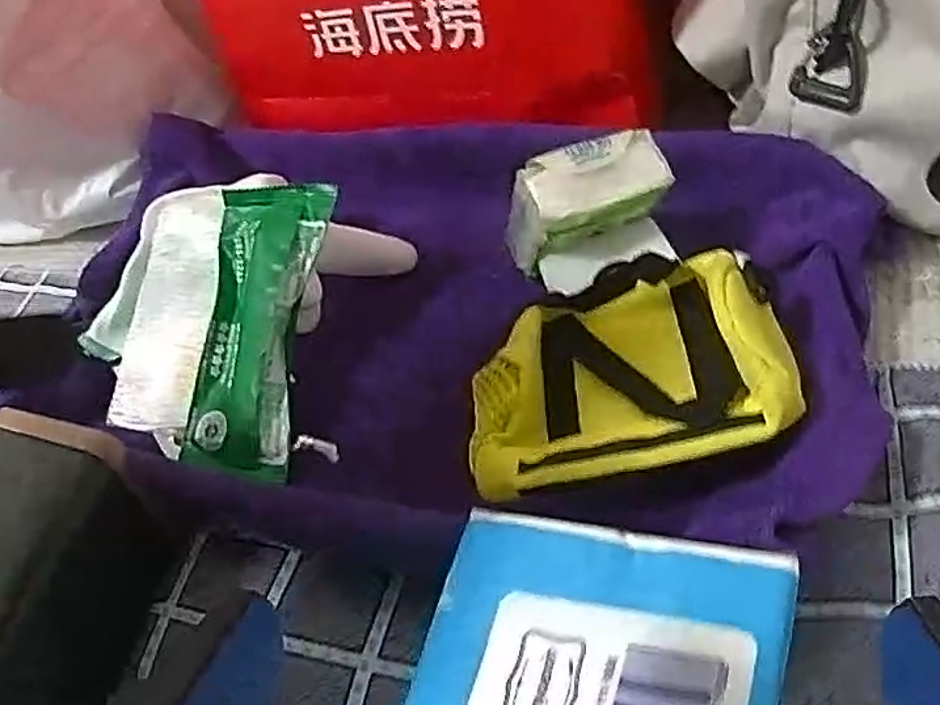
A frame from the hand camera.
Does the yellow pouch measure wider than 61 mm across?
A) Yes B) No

A

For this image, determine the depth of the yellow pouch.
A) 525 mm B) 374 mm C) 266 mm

C

